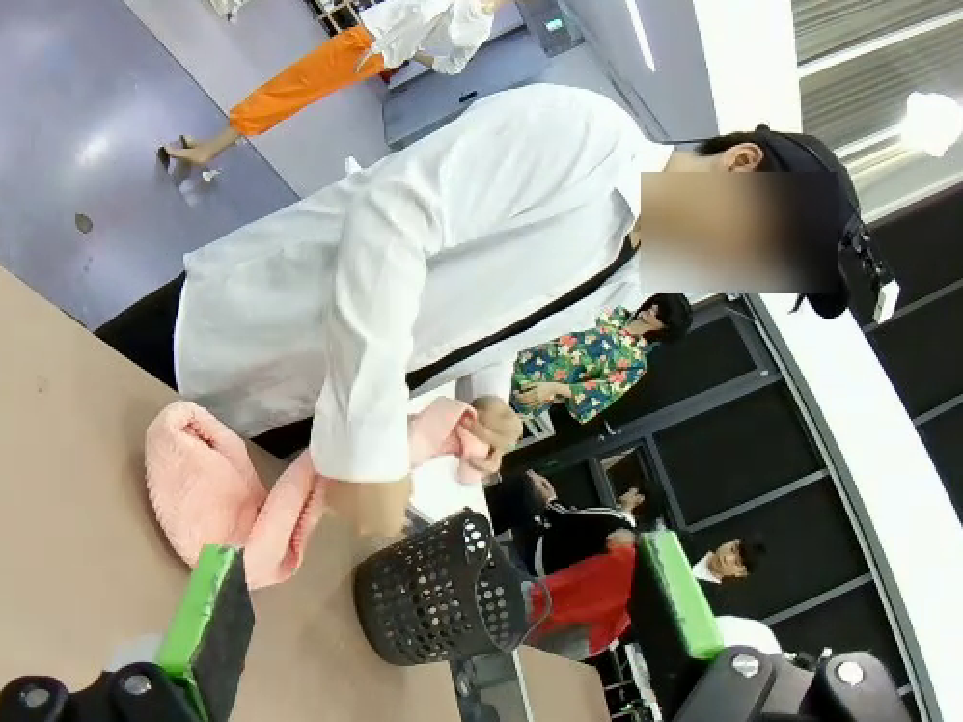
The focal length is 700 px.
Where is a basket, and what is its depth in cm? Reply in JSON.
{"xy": [439, 597], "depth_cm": 96.8}
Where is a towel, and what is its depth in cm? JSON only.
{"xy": [211, 497], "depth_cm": 70.8}
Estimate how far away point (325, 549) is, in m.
1.023
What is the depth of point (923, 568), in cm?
344.8
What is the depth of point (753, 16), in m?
3.413
